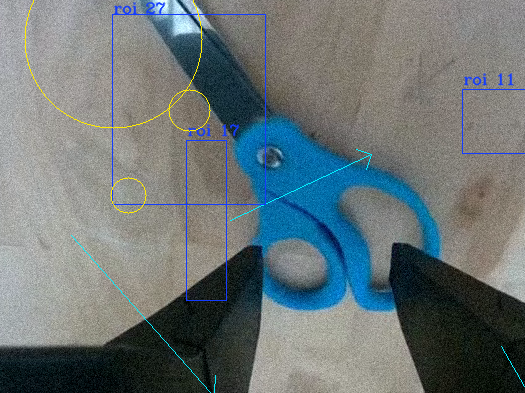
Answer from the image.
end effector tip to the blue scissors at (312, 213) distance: 0.5 inches
